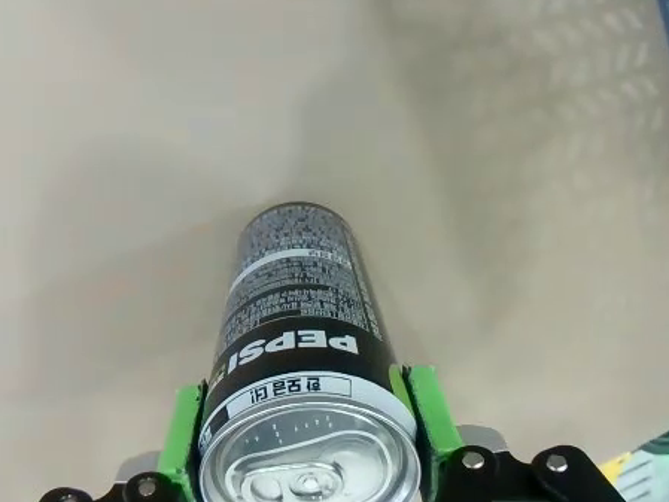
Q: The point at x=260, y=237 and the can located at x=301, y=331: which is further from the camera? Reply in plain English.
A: The more distant is the point at x=260, y=237.
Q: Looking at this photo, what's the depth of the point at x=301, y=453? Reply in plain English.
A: Looks like 11.5 cm.
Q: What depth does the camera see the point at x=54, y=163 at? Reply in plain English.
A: 23.5 cm.
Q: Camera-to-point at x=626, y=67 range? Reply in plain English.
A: I'd say 23.2 cm.
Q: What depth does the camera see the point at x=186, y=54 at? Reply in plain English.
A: 22.2 cm from the camera.
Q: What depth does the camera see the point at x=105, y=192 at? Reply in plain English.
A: Maybe 24.2 cm.
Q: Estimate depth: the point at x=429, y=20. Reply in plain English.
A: 22.3 cm from the camera.
